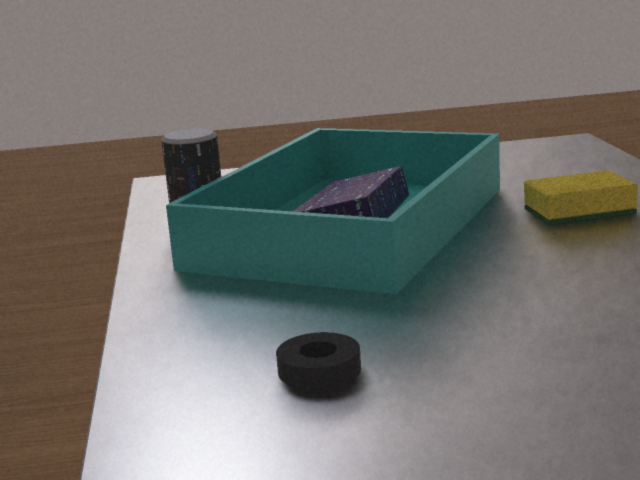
* **estimated depth of the point at [310, 436]:** 71.8 cm.
* **the sponge seen at [580, 197] z distance from camera:** 113.6 cm.
* **depth order the point at [204, 218] vs the point at [50, 333] - farther:** The point at [50, 333].
* **nearest pick (the point at [381, 266], the point at [386, 125]):** The point at [381, 266].
* **viewer distance to the point at [230, 270]:** 104.6 cm.
* **camera range to the point at [447, 208]:** 109.6 cm.
* **spatial distance the point at [204, 218] to the sponge seen at [580, 197]:** 43.3 cm.
